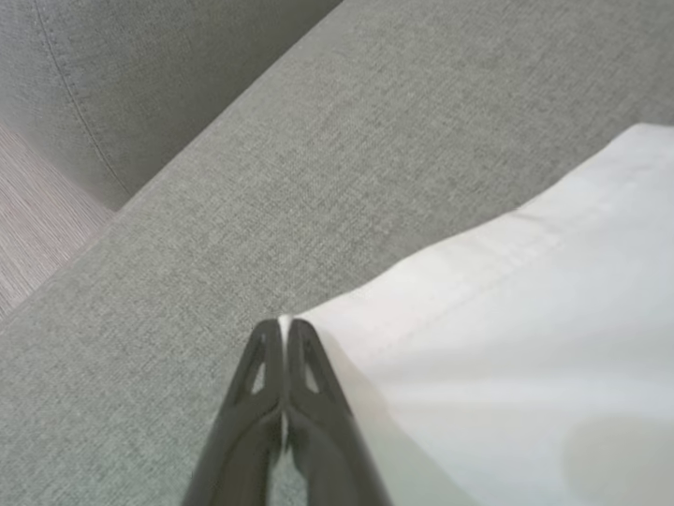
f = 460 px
- Using depth, how far is the surface at <360, 259> from the surface at <571, 325>? Roughly is fine.
- roughly 2 inches
- Could you check if the white sleeve at <619, 360> is closer to the camera than 7 inches? Answer yes or no.
- yes
- From where this photo was taken, how far away is the surface at <571, 325>? Roughly is fine.
- roughly 5 inches
- Which of these two is further from the camera: the surface at <309, 441>, the surface at <360, 259>?
- the surface at <360, 259>
- Please tell me the depth of the surface at <0, 487> as seen from the camera. Roughly is fine.
- roughly 5 inches
